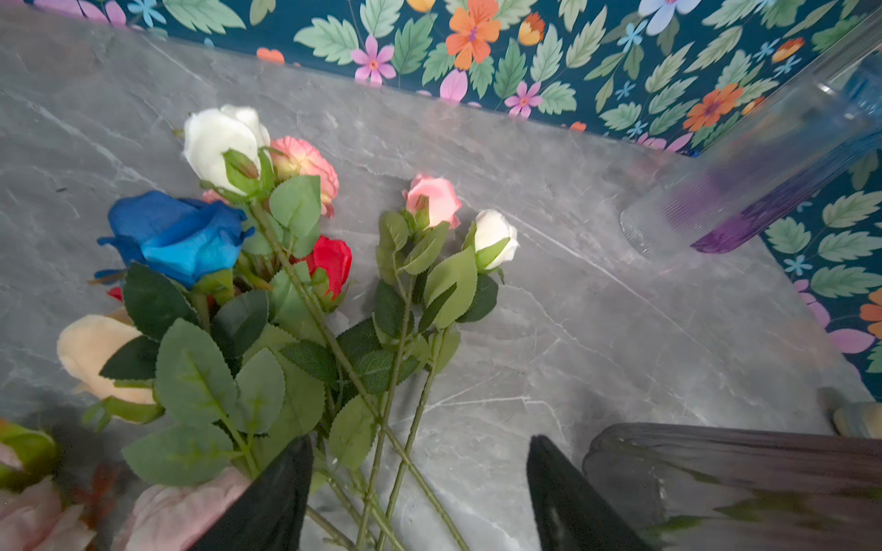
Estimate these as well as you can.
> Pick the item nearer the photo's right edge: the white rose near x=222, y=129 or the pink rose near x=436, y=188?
the pink rose
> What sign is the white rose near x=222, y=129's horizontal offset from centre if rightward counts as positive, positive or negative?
negative
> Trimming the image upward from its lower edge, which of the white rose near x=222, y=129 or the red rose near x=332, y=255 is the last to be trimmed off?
the white rose
